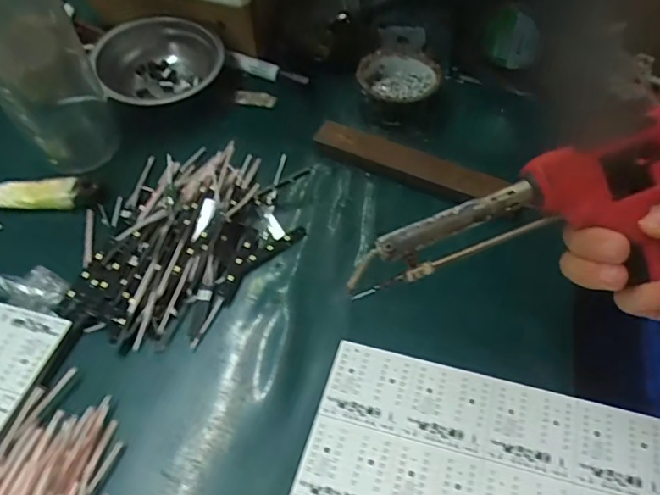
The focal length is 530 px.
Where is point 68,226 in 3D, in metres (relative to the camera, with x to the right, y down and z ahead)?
(-0.224, -0.018, 0.478)

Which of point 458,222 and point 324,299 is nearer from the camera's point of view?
point 458,222

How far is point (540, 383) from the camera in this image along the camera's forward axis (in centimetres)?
36.5

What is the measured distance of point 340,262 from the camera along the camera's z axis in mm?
440

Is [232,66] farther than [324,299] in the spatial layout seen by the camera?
Yes

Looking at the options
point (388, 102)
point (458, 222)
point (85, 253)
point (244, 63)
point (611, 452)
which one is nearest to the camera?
point (458, 222)

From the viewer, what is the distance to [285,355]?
39.4 cm

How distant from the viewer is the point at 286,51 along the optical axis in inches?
22.34

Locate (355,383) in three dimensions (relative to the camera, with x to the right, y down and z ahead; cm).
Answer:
(1.8, 9.7, 37.8)

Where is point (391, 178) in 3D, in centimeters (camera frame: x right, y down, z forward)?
(5.6, -6.3, 48.6)

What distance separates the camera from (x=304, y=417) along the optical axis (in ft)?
1.198

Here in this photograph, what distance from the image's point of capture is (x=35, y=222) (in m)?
0.483

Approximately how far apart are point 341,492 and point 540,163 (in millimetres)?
233

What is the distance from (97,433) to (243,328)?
0.117m

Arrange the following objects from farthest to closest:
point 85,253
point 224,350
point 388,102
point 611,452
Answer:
point 388,102, point 85,253, point 224,350, point 611,452

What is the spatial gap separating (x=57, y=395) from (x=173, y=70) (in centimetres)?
34.9

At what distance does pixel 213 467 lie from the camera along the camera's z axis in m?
0.351

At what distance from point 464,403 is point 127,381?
23.8cm

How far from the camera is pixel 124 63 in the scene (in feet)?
1.839

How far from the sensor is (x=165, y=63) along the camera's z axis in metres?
0.577

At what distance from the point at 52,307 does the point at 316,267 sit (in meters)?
0.203

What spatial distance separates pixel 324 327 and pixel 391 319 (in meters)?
0.055

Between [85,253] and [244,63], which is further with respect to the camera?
[244,63]
